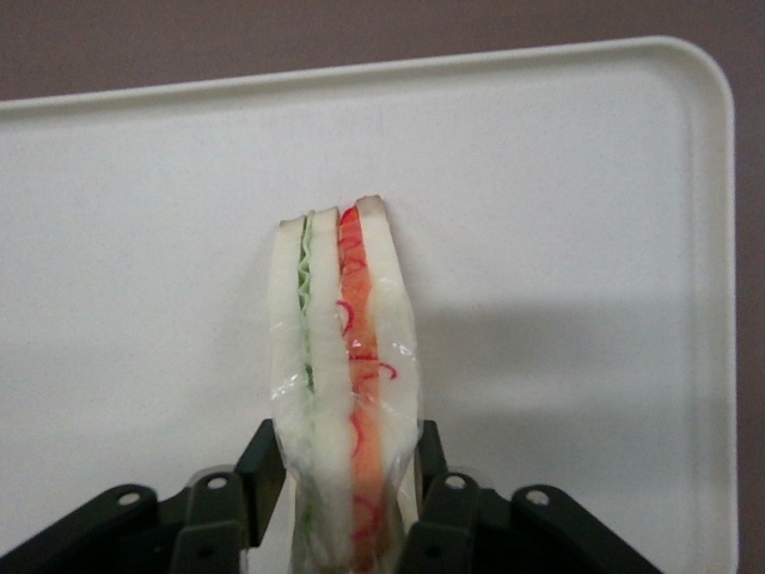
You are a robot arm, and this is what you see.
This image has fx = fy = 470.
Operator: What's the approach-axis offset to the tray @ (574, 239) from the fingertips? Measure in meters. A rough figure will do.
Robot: Approximately 0.05 meters.
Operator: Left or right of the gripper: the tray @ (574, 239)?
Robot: Right.
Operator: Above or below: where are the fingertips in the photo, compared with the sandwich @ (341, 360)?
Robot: Below.
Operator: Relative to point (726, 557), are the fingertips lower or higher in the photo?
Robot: Higher.
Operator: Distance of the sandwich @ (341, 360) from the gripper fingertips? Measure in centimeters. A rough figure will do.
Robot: Approximately 4 centimeters.
